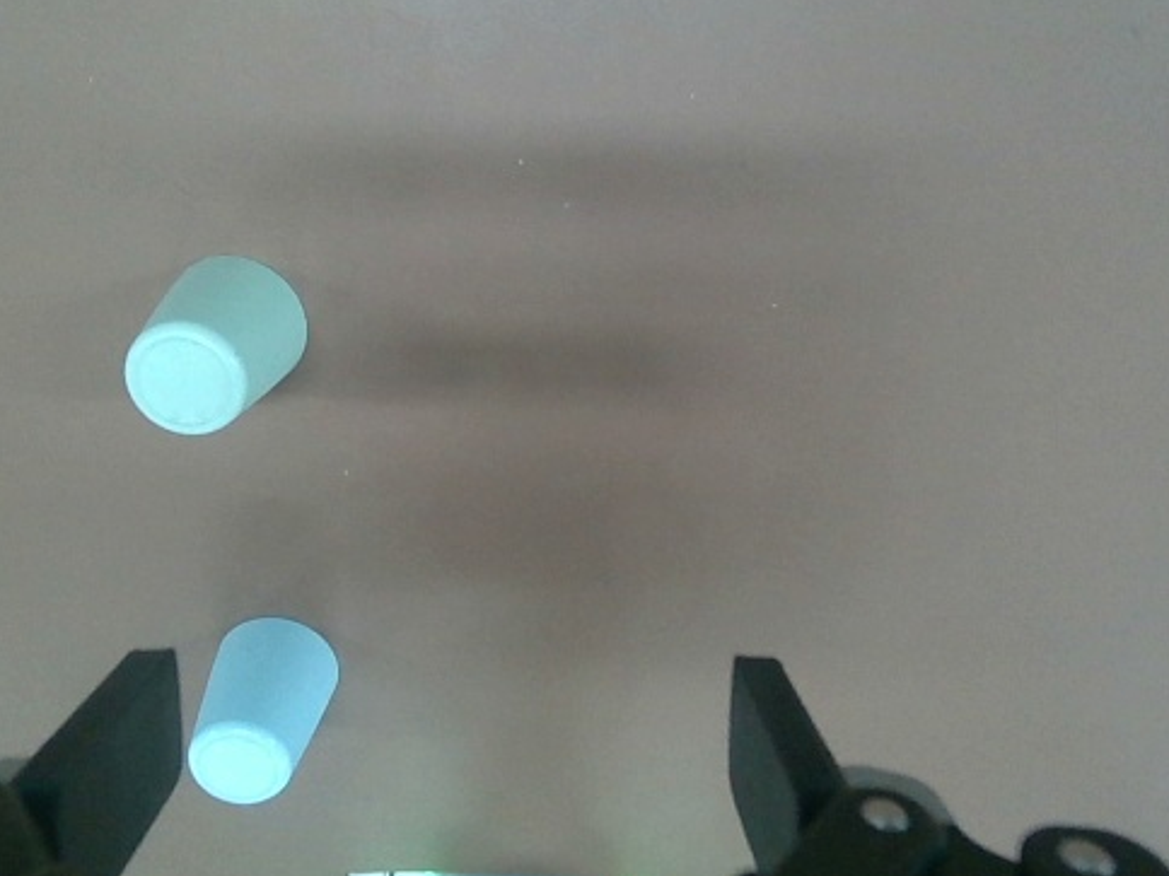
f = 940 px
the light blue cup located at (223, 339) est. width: 2.6 inches
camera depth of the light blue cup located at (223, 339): 16.3 inches
